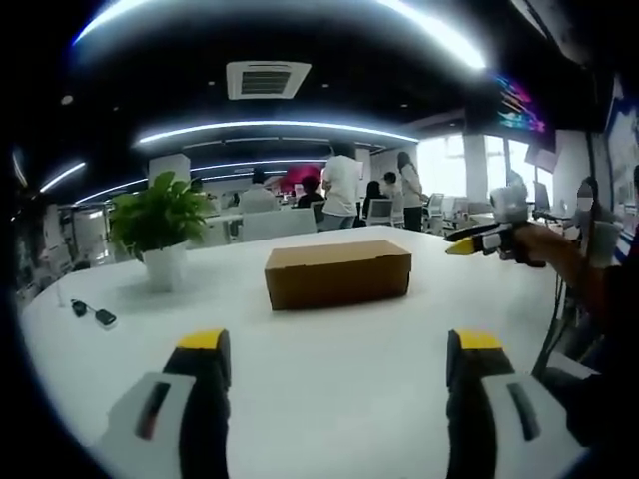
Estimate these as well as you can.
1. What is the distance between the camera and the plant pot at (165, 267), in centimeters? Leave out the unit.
44.8
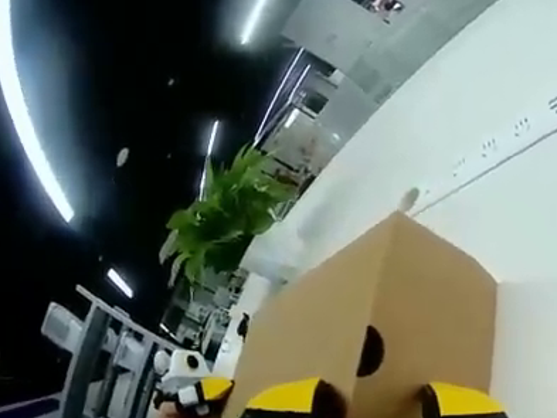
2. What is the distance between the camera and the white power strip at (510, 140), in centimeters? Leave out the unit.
21.3
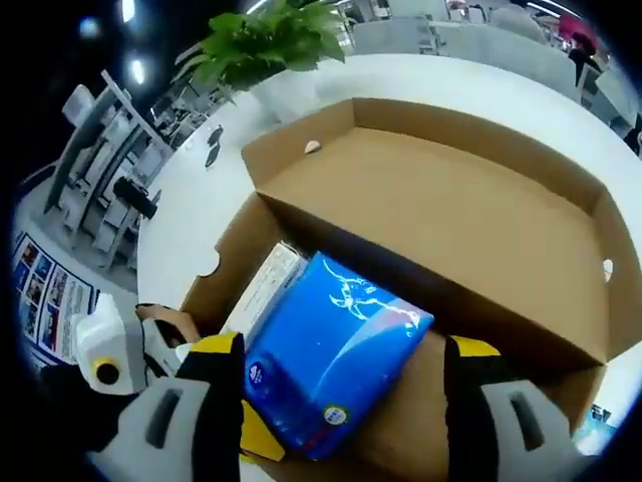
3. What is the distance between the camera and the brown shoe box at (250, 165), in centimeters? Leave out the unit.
15.7
